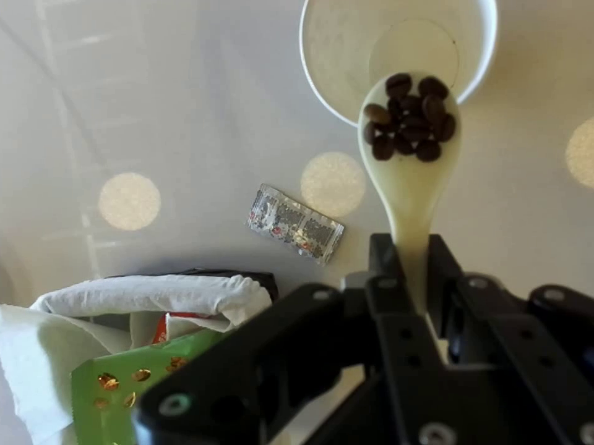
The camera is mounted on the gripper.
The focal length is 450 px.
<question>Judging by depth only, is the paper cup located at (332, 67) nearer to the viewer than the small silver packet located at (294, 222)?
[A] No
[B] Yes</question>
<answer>[B] Yes</answer>
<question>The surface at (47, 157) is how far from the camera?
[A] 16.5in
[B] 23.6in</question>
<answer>[A] 16.5in</answer>
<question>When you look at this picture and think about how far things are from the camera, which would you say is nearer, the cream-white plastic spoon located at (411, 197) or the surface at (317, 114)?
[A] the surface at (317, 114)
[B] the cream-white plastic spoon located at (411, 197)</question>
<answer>[B] the cream-white plastic spoon located at (411, 197)</answer>
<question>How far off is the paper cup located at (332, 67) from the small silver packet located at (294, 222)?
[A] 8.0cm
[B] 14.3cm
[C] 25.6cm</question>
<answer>[B] 14.3cm</answer>
